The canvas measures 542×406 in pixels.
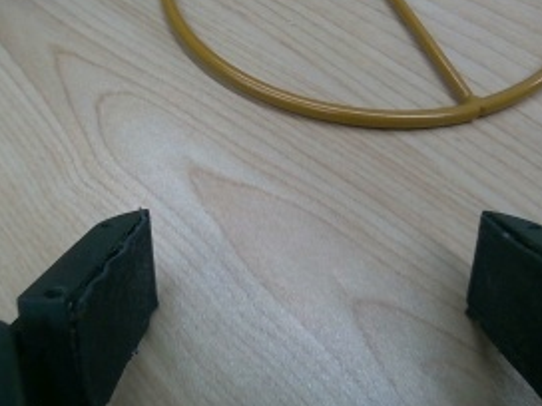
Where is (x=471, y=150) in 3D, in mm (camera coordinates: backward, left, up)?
(-128, -59, 16)

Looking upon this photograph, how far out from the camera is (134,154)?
0.423ft

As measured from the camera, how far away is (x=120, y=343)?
0.074 meters

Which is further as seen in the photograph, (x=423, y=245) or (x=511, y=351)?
(x=423, y=245)

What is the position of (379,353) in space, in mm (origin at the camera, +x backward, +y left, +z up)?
(-100, -25, -35)

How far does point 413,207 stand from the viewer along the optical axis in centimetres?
11.9

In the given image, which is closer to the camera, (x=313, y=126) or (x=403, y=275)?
(x=403, y=275)

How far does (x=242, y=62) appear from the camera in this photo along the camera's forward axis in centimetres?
14.7

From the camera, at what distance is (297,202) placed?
120mm

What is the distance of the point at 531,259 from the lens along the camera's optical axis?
0.233 ft

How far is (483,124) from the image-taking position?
13.2cm

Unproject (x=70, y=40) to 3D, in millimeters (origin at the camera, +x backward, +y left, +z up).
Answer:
(-155, 71, 58)

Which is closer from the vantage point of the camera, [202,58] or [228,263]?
[228,263]

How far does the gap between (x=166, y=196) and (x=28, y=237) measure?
0.038 meters

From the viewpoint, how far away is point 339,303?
0.347ft

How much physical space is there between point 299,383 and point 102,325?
49 millimetres

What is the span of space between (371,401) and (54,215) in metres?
0.094

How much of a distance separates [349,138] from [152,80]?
0.222ft

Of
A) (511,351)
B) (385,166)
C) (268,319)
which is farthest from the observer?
(385,166)

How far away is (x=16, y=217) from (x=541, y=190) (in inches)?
5.74

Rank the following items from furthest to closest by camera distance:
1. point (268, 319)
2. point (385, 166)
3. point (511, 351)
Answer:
point (385, 166)
point (268, 319)
point (511, 351)

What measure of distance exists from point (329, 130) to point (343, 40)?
0.132ft

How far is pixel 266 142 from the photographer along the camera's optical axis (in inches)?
5.13
